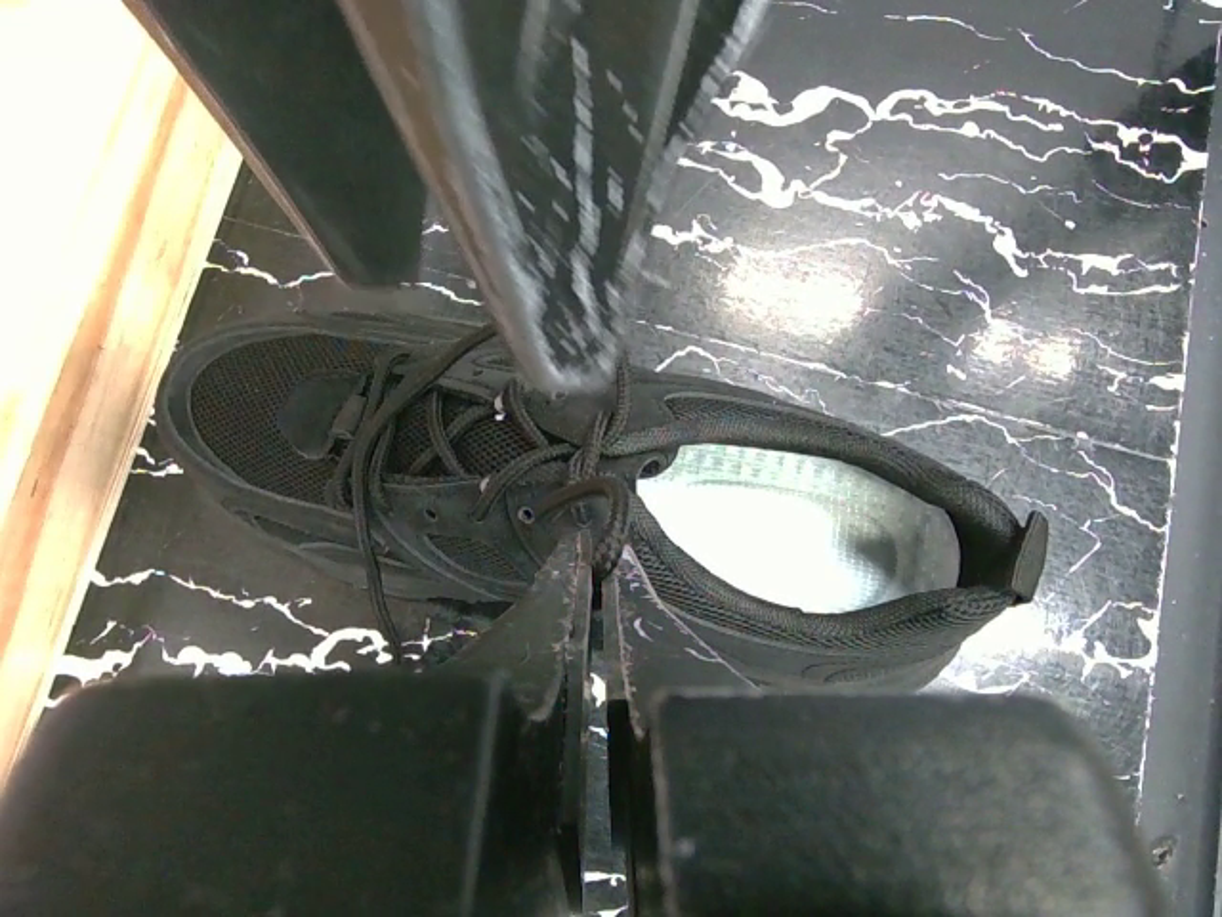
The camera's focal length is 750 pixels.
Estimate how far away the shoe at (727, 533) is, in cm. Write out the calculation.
Physical size ~ 25.4 cm
Edges: (167, 446), (1037, 582)
Size in the image = sqrt((1037 - 167)**2 + (582 - 446)**2) = 881 px
Distance from the camera = focal length * physical size / size in the image = 750 * 25.4 / 881 = 21.6 cm
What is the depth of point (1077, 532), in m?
0.287
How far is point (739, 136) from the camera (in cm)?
32.6
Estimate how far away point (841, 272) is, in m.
0.312
